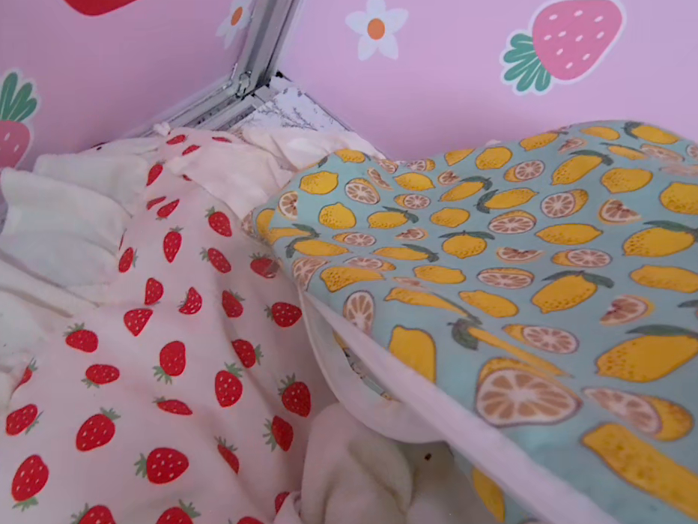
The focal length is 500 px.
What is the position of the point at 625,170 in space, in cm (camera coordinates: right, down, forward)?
(12.8, -3.9, 25.5)

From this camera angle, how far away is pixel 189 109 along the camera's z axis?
0.499 metres

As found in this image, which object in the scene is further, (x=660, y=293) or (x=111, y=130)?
(x=111, y=130)

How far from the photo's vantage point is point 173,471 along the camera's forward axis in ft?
0.667

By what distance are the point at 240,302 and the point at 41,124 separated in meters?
0.206

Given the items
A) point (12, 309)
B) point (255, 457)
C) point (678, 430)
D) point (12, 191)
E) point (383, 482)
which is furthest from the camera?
point (12, 191)

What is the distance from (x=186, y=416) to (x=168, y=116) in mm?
341

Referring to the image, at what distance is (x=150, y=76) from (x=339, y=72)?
0.722ft

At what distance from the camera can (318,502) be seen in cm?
20.1

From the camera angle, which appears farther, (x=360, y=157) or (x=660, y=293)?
(x=360, y=157)

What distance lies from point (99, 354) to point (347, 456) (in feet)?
0.450

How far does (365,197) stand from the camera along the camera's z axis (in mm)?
286

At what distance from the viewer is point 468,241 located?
0.242m

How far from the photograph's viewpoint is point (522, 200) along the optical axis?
264mm

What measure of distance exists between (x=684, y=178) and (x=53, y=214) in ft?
1.161

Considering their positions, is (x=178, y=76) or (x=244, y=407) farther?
(x=178, y=76)

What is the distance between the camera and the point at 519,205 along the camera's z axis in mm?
261

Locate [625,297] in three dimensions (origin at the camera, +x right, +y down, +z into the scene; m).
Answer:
(0.091, 0.012, 0.177)

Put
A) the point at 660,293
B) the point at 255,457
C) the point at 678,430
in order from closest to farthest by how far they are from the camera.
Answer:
the point at 678,430 < the point at 660,293 < the point at 255,457

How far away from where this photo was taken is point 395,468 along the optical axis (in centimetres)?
20.6

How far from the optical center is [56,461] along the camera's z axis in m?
0.199

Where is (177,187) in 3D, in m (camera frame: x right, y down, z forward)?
(-0.117, -0.046, 0.331)

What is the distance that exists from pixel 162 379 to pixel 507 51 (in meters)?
0.424
